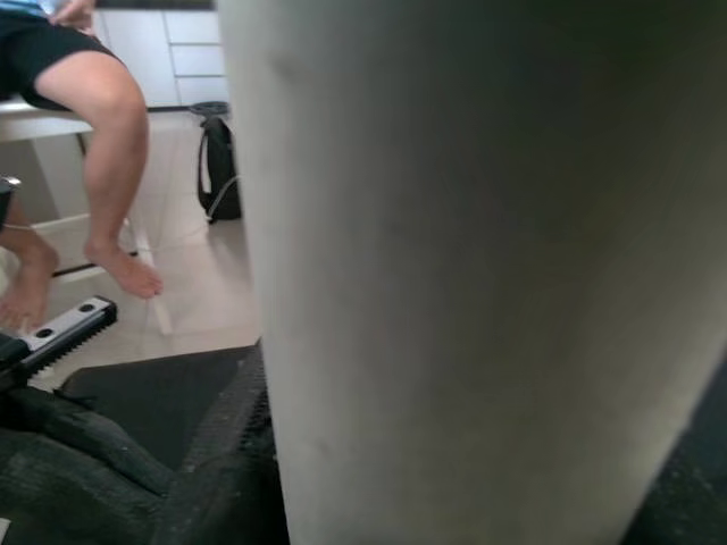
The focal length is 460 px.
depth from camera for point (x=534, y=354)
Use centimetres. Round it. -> About 5 cm
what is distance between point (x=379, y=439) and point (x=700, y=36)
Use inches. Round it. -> About 2 in
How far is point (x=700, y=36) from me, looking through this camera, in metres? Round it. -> About 0.04 m
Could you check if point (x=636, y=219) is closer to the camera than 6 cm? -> Yes
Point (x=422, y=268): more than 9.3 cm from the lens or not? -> No
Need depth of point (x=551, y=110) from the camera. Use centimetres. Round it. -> About 4 cm
